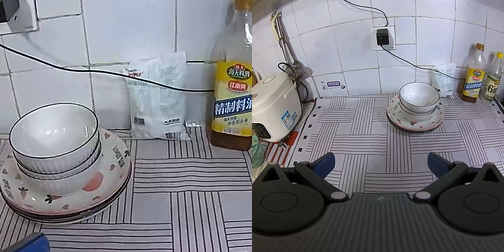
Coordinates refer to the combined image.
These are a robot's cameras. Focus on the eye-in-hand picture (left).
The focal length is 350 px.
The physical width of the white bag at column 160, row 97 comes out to 8.6 centimeters.
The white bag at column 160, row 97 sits 55.7 centimeters from the camera.
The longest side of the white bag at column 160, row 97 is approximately 13.6 centimeters.
